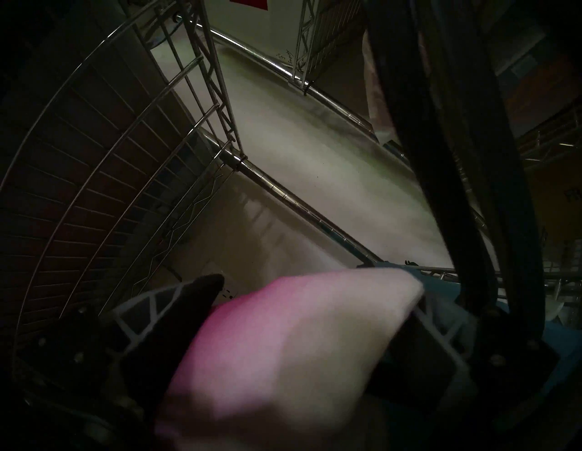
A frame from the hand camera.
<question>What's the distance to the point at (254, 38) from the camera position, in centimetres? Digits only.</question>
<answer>41.6</answer>
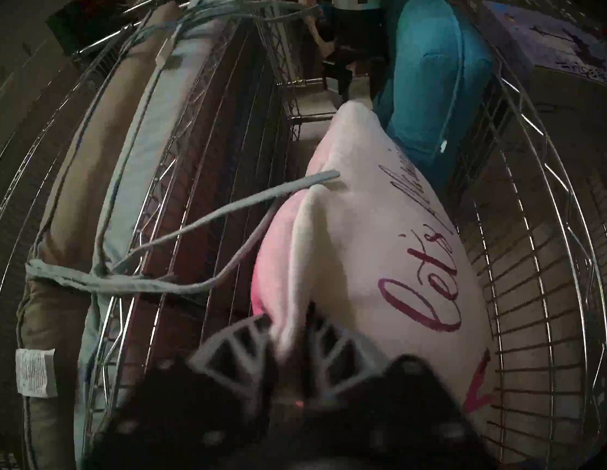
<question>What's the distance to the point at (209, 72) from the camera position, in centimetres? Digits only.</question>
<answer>35.3</answer>
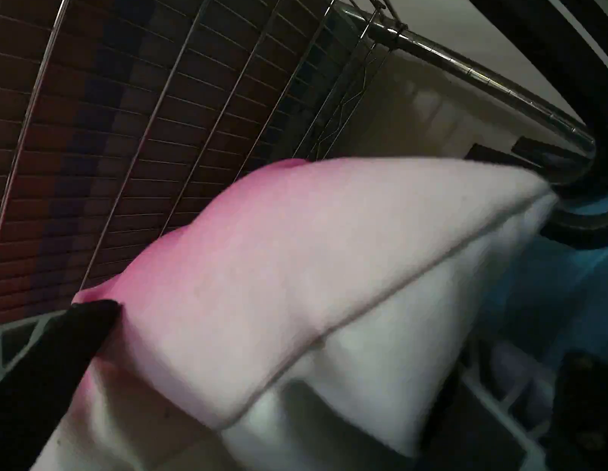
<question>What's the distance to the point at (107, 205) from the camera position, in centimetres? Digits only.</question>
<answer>28.8</answer>
